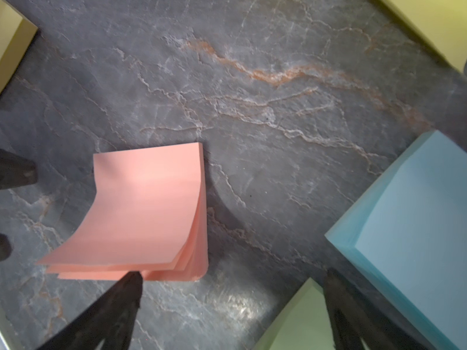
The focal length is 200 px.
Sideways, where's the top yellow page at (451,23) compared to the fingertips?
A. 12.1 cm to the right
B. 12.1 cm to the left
A
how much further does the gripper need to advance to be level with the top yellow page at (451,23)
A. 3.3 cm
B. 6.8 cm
B
